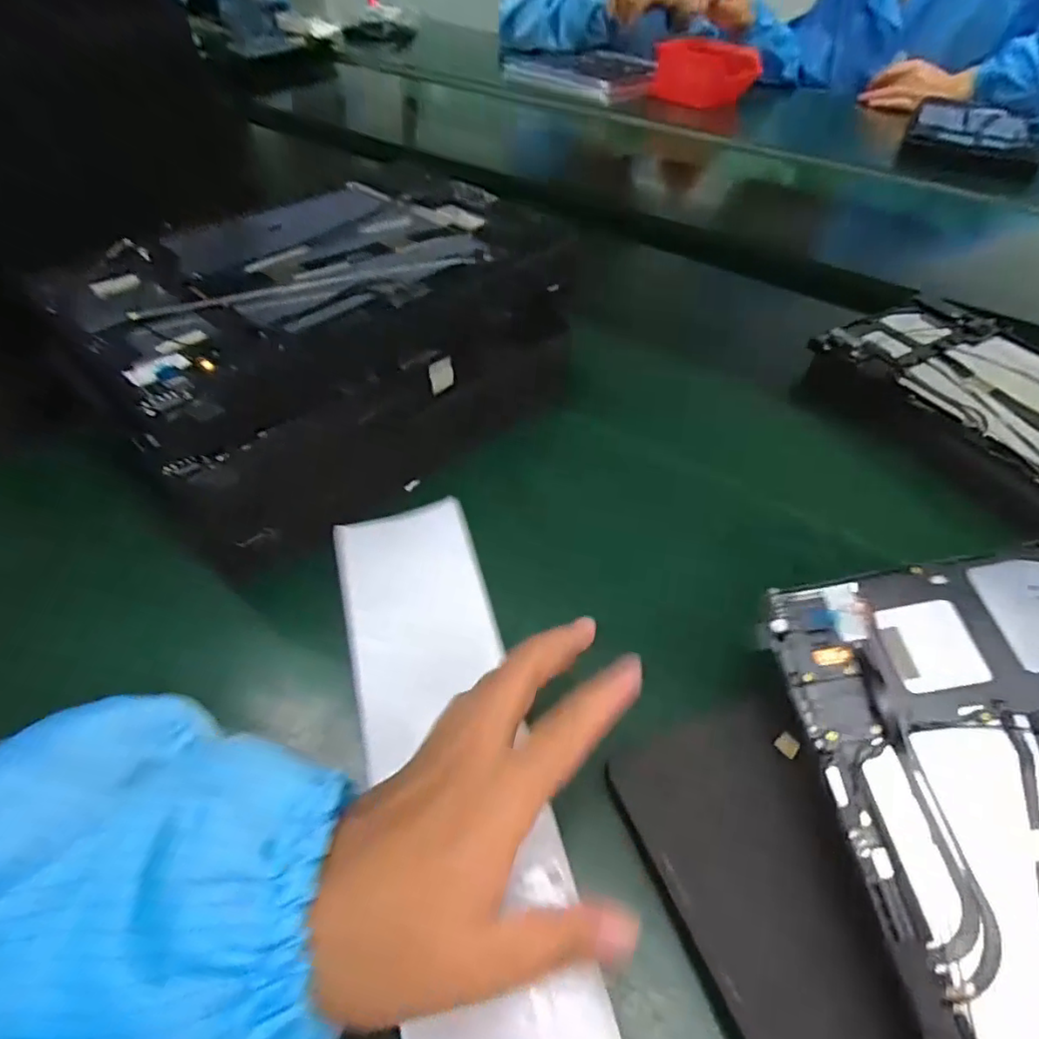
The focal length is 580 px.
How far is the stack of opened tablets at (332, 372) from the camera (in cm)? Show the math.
Edge pixels: (103, 413), (568, 241)
Real span ≈ 28.2 cm
Span in the image = √((568 − 103)² + (413 − 241)²) = 496 px
Distance = focal length × real span ÷ span in the image = 580 × 28.2 ÷ 496 = 33.0 cm
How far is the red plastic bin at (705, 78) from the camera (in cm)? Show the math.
Edge pixels: (652, 74), (761, 73)
Real span ≈ 16.6 cm
Span in the image = √((761 − 652)² + (74 − 73)²) = 109 px
Distance = focal length × real span ÷ span in the image = 580 × 16.6 ÷ 109 = 88.3 cm
